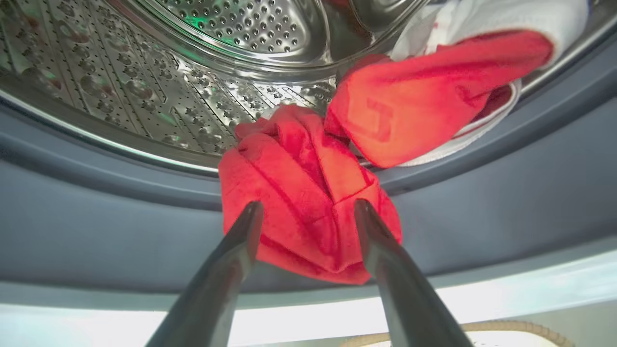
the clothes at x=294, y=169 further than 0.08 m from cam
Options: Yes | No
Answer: Yes
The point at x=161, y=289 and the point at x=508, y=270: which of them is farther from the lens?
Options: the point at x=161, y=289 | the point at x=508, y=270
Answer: the point at x=161, y=289
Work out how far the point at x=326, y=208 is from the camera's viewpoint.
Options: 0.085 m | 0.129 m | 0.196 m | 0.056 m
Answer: 0.129 m
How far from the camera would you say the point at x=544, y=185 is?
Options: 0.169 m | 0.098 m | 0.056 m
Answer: 0.098 m
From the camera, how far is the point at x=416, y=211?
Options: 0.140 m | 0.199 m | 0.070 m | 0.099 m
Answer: 0.140 m
